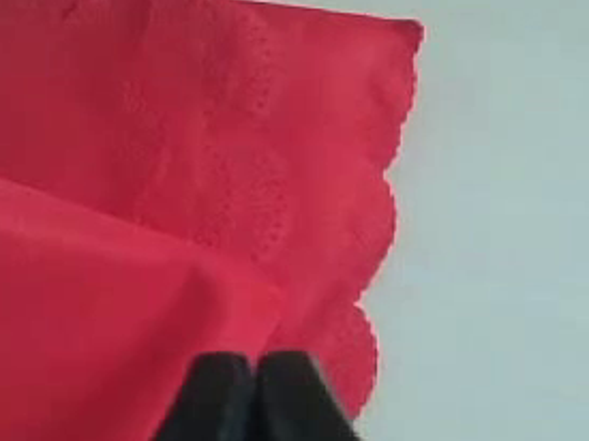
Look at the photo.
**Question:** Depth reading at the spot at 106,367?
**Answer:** 25.5 cm.

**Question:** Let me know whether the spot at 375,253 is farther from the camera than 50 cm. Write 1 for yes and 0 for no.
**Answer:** 0

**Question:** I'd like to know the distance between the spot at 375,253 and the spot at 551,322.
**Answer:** 4.6 cm.

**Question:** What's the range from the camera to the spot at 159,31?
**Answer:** 30.0 cm.

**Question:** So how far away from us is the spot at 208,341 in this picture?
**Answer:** 25.6 cm.

